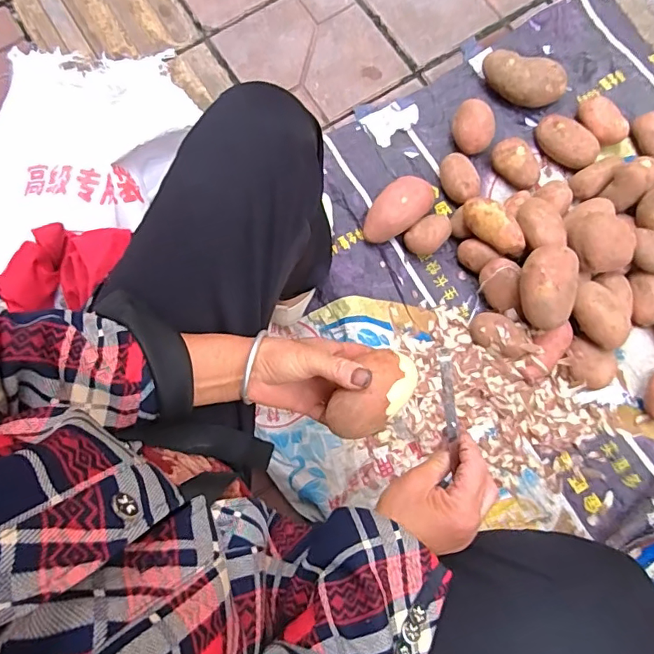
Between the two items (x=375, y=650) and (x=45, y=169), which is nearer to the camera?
(x=375, y=650)

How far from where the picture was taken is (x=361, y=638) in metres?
0.368

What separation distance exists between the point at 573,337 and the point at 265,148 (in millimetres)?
600

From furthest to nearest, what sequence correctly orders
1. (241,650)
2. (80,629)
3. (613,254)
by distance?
1. (613,254)
2. (241,650)
3. (80,629)

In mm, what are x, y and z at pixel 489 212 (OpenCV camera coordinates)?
(258, -182, 785)

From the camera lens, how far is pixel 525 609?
413 millimetres

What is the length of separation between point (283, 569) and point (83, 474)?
257 millimetres

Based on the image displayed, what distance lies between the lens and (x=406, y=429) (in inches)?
31.40

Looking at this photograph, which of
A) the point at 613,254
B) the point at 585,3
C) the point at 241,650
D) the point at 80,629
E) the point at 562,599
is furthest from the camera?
the point at 585,3

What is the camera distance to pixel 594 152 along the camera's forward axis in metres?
0.849

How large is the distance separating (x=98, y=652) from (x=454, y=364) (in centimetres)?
68.7

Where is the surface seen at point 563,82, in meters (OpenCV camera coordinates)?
(0.414, -0.429, 0.868)

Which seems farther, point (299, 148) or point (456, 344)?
point (456, 344)

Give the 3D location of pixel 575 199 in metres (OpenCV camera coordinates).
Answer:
(0.426, -0.219, 0.847)

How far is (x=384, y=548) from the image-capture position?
396 mm

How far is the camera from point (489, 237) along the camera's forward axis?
0.796 m

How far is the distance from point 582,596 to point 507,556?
0.067 meters

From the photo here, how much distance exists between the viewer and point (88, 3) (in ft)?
3.288

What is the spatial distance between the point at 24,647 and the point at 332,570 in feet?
0.838

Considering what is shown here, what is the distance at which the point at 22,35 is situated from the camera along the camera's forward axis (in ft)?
3.247

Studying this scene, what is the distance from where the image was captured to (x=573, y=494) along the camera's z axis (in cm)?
77.3

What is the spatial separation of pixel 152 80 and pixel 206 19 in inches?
10.68

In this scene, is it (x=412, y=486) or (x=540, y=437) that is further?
(x=540, y=437)
